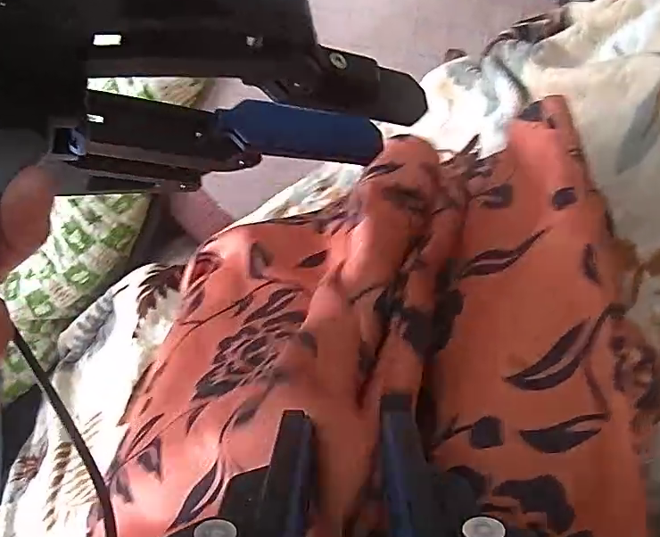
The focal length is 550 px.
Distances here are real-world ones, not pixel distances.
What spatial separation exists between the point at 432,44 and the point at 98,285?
48.1 centimetres

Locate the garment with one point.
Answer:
(359, 351)

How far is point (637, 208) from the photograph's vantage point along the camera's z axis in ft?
0.728

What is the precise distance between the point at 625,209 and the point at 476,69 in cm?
19.8

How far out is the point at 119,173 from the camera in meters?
0.149

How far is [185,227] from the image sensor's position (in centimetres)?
67.3

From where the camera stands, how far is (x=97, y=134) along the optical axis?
0.130m

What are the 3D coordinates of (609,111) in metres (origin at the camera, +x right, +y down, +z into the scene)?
(0.156, -0.089, 0.270)

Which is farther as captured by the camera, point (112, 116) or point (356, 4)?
point (356, 4)

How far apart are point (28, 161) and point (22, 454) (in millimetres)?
659

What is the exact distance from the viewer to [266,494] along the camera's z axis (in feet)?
0.307

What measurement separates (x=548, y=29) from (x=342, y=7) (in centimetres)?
21.2

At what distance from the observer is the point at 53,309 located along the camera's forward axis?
0.647m

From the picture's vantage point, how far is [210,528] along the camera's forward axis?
0.080m

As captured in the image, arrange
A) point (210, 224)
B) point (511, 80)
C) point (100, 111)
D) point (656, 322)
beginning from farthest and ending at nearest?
point (210, 224), point (511, 80), point (656, 322), point (100, 111)

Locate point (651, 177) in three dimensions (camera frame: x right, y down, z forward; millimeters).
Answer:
(150, -44, 224)

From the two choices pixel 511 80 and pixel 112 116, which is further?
pixel 511 80

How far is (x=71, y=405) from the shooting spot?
59.5cm
